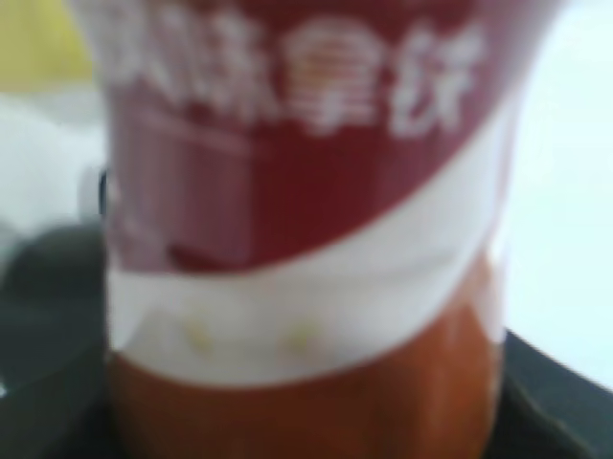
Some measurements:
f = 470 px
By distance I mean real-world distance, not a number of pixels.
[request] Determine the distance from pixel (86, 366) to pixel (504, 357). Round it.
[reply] 7 centimeters
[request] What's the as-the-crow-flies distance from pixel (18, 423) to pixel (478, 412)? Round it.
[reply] 7 centimeters
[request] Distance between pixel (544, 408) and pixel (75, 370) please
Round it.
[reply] 7 centimeters
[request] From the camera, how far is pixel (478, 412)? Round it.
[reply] 8 centimeters
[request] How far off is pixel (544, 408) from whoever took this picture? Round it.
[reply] 7 centimeters
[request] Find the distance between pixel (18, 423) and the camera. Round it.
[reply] 6 centimeters
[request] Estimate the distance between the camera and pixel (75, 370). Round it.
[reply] 8 centimeters
